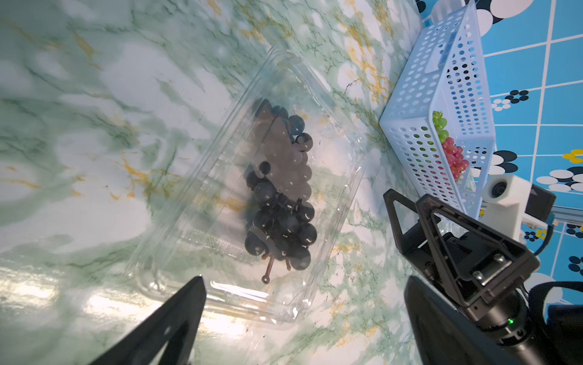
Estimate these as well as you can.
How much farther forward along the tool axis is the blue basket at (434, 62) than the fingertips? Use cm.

29.3 cm along the approach axis.

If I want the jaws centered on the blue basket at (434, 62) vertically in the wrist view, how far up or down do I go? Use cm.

You need 8.5 cm up.

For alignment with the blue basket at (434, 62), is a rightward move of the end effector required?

yes

